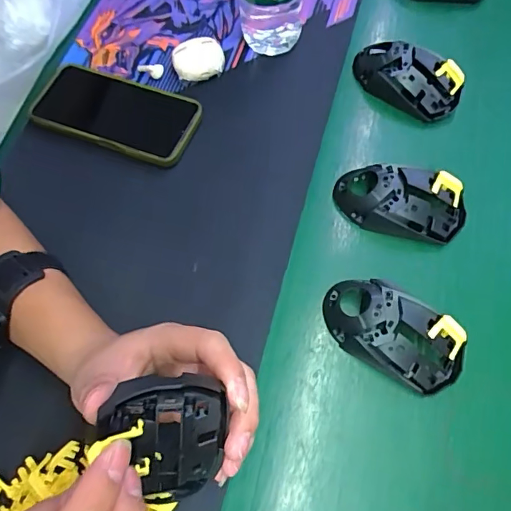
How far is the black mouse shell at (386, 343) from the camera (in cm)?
38.4
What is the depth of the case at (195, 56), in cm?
49.5
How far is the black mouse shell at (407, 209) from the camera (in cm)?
43.1
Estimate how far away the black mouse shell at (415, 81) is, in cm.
49.0
